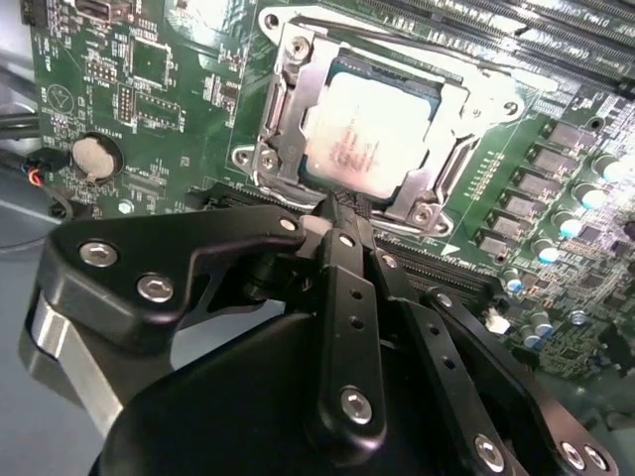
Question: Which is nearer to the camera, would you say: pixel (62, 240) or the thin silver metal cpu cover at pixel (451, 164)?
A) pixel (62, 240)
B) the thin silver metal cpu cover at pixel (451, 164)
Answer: A

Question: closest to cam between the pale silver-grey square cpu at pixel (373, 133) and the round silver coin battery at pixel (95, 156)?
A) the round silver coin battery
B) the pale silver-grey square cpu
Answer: B

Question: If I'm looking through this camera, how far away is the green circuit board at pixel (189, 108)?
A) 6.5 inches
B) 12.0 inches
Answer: A

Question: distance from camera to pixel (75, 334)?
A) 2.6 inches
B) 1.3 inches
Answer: A

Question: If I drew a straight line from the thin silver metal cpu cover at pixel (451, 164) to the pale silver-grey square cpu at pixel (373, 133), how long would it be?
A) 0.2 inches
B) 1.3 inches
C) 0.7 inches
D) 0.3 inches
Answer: B

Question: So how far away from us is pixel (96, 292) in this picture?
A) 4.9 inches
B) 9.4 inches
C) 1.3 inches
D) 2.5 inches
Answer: D

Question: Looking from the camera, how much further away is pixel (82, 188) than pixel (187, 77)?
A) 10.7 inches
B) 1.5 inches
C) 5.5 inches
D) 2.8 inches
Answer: B

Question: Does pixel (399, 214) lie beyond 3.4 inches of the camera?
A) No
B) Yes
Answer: B

